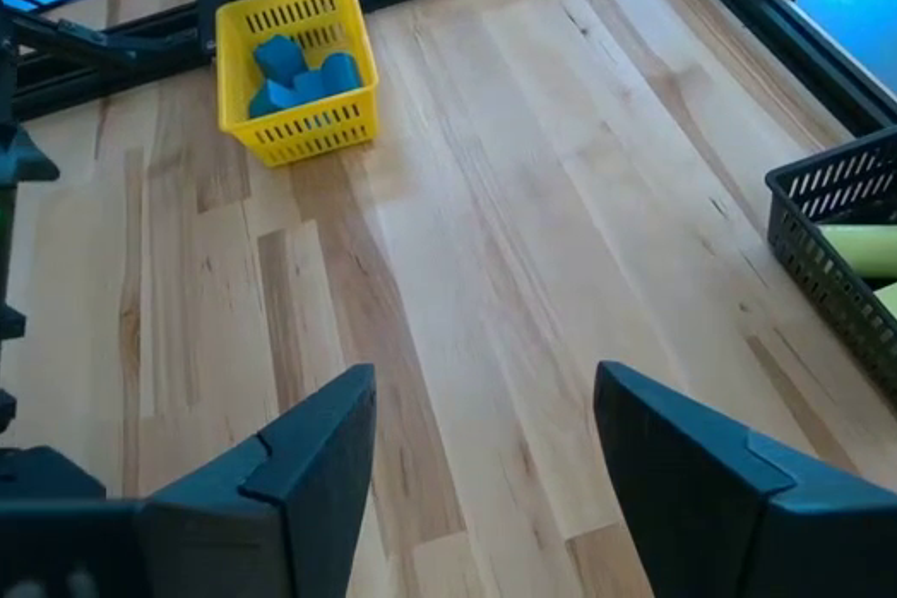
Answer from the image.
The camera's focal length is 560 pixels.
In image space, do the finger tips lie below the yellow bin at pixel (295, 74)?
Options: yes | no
yes
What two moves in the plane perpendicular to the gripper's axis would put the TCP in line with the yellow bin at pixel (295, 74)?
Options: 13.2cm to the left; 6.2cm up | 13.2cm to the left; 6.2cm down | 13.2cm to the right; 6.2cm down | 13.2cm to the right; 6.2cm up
13.2cm to the left; 6.2cm up
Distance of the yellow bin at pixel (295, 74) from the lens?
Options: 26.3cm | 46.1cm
46.1cm
